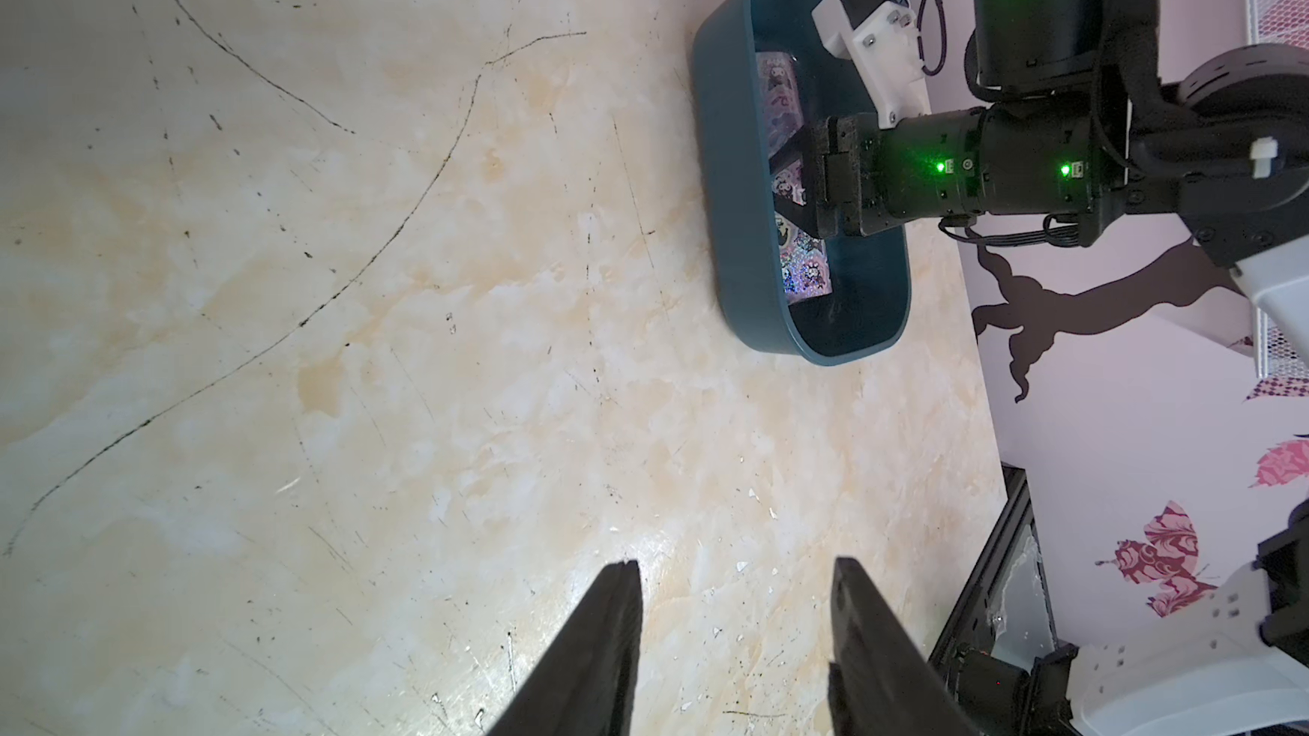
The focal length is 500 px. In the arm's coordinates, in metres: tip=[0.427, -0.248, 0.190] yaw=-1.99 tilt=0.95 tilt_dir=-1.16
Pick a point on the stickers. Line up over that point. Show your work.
Stickers: pixel (778, 100)
Spot straight below the gripper: (453, 486)
Offset right in the image ≈ 0.206 m
Offset up in the image ≈ 0.248 m
Image right, in the arm's axes = (cos(yaw), sin(yaw)) = (cos(-1.99), sin(-1.99)) = (-0.407, -0.913)
Image up, in the arm's axes = (-sin(yaw), cos(yaw)) = (0.913, -0.407)
Move = offset right · image right + offset up · image up = 0.206 · (-0.407, -0.913) + 0.248 · (0.913, -0.407) = (0.143, -0.289) m
Target = tip + move = (0.427, -0.248) + (0.143, -0.289) = (0.570, -0.537) m
Distance to move = √(0.143² + (-0.289)²) = 0.322 m
Already lined up (within 0.02 m)? 0.322 ≥ 0.02, so no
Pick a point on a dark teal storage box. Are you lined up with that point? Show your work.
Dark teal storage box: pixel (732, 186)
Spot straight below the gripper: (453, 486)
Offset right in the image ≈ 0.133 m
Offset up in the image ≈ 0.154 m
Image right, in the arm's axes = (cos(yaw), sin(yaw)) = (cos(-1.99), sin(-1.99)) = (-0.407, -0.913)
Image up, in the arm's axes = (-sin(yaw), cos(yaw)) = (0.913, -0.407)
Move = offset right · image right + offset up · image up = 0.133 · (-0.407, -0.913) + 0.154 · (0.913, -0.407) = (0.086, -0.184) m
Target = tip + move = (0.427, -0.248) + (0.086, -0.184) = (0.513, -0.432) m
Distance to move = √(0.086² + (-0.184)²) = 0.203 m
Lined up (within 0.02 m)? 0.203 ≥ 0.02, so no
